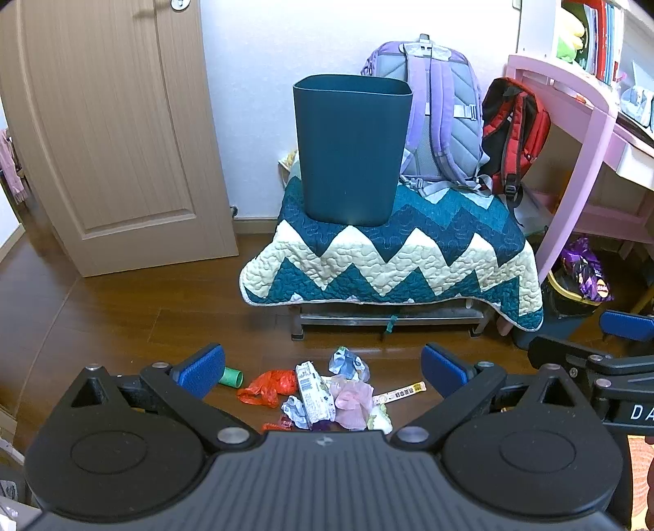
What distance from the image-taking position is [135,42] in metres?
0.54

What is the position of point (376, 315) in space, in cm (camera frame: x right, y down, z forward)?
(14.0, 12.1, 82.0)

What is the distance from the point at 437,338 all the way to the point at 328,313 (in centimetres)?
35.8

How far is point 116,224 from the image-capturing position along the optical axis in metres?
0.95

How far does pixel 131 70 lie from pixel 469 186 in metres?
1.02

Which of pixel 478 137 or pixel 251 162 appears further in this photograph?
pixel 251 162

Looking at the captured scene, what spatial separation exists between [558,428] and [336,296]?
0.68 meters

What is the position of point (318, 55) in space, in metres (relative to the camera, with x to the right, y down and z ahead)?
(-0.020, -0.653, 0.760)

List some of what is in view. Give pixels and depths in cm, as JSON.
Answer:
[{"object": "tabletop", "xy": [409, 262], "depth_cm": 63.9}, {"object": "bin", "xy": [351, 152], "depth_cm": 52.5}]

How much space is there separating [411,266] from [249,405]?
1.771 ft

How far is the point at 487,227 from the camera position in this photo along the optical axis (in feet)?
2.15

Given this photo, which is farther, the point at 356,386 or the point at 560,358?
the point at 356,386

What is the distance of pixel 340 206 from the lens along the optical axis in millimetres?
619

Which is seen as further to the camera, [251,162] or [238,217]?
[238,217]

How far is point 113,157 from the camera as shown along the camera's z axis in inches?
30.15

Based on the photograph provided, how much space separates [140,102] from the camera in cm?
67.4

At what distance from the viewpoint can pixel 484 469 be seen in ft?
0.14

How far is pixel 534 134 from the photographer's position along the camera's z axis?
2.000 feet
